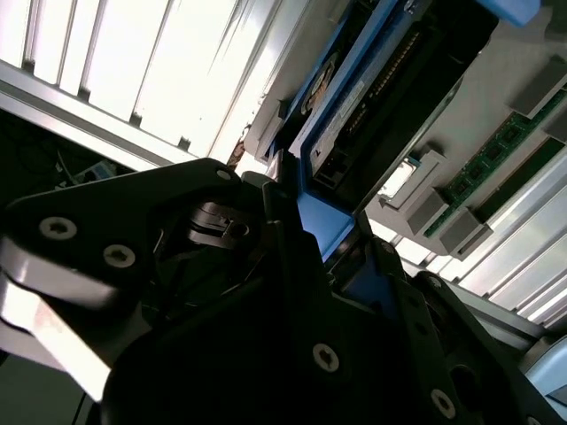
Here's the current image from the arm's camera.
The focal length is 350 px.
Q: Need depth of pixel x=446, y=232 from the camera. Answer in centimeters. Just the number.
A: 29.3
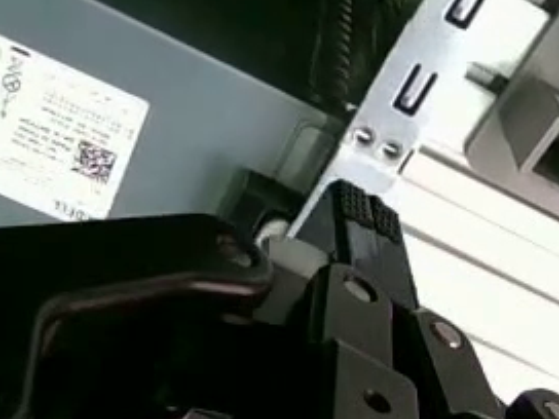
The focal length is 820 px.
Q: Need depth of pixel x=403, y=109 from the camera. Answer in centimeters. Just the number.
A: 18.5
